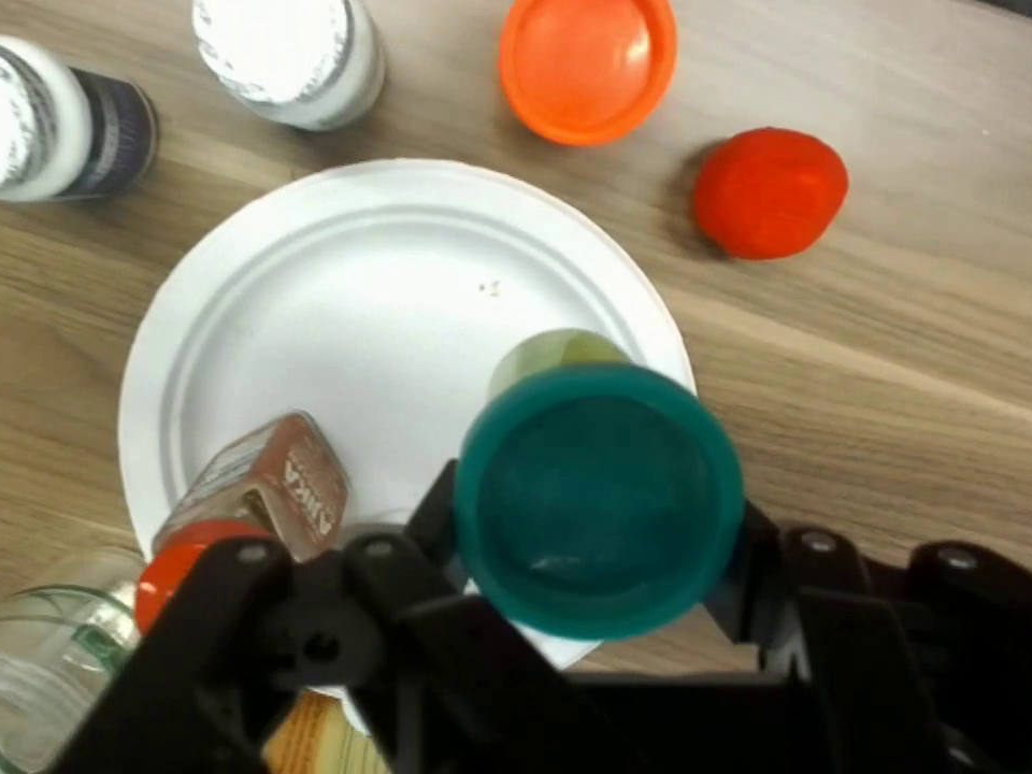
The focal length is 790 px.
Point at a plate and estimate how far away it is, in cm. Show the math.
Pixel: (344, 307)
Endpoints: (119, 443), (609, 237)
Apparent size = sqrt((609 - 119)^2 + (443 - 237)^2) = 532 px
Actual size ≈ 19.5 cm
Depth = focal length * actual size / apparent size = 790 * 19.5 / 532 = 29.0 cm
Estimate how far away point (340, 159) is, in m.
0.288
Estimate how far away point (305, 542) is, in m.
0.247
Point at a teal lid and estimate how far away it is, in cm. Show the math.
Pixel: (598, 496)
Endpoints: (455, 501), (742, 501)
Apparent size = 742 - 455 = 287 px
Actual size ≈ 5.2 cm
Depth = focal length * actual size / apparent size = 790 * 5.2 / 287 = 14.3 cm
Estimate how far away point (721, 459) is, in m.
0.144
